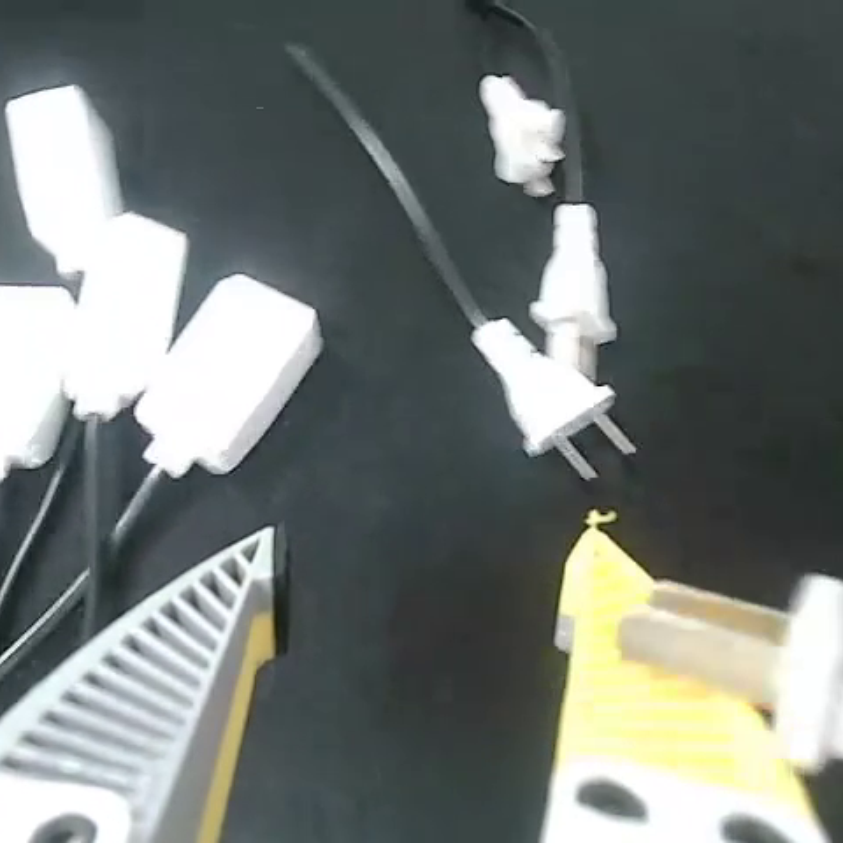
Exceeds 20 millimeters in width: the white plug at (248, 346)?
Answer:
Yes
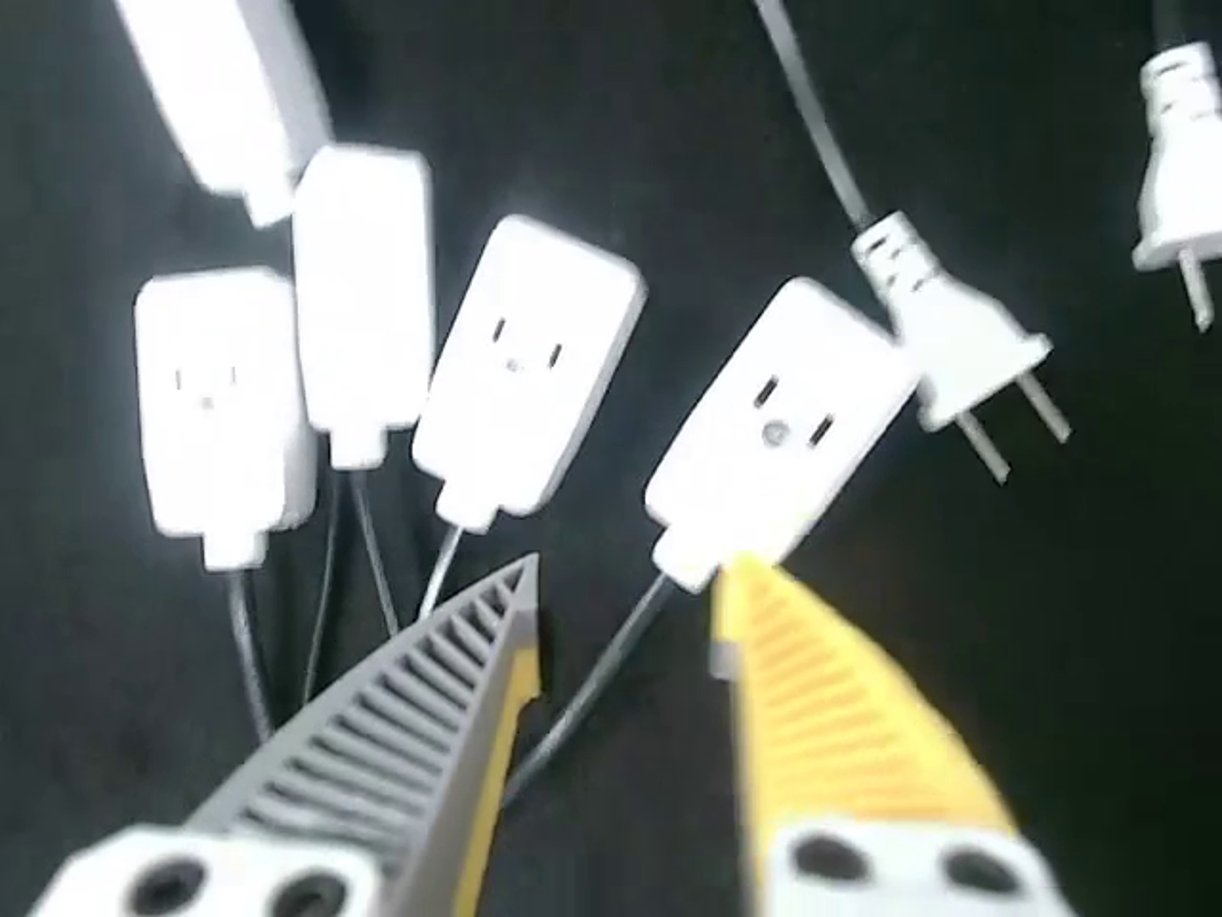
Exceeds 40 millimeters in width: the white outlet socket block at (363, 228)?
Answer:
No
